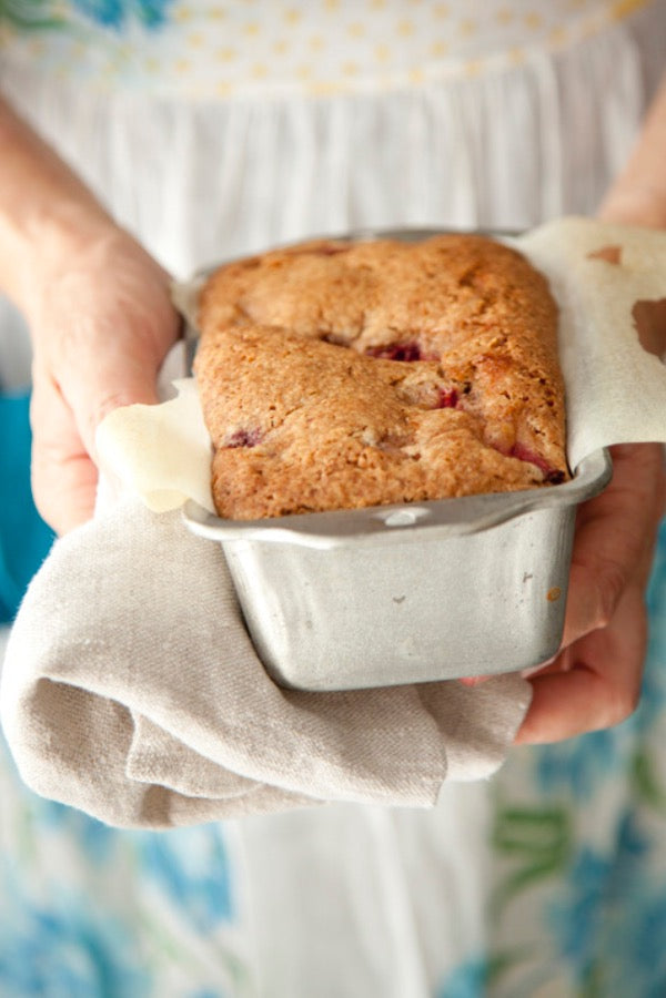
1. I'd like to know which is nearer the camera: the point at <656, 282> or the aluminum loaf pan.
a) the aluminum loaf pan
b) the point at <656, 282>
a
2. What's the depth to the point at <409, 287>?
a) 24.1 centimetres
b) 15.3 centimetres
c) 59.9 centimetres
d) 38.0 centimetres
c
3. distance camera the point at <73, 762>
a) 25.3 centimetres
b) 52.8 centimetres
b
4. What depth would a depth sensor at the camera report for the point at <369, 292>?
a) 129.5 centimetres
b) 28.1 centimetres
c) 278.3 centimetres
d) 60.3 centimetres
d
5. Estimate how far the aluminum loaf pan located at <406, 583> lies from the point at <369, 292> in the physical scene.
a) 21.7 centimetres
b) 10.0 centimetres
c) 14.8 centimetres
c
6. What's the distance between the point at <656, 282> and the point at <73, 762>?
a) 14.2 centimetres
b) 26.9 centimetres
c) 7.5 centimetres
b
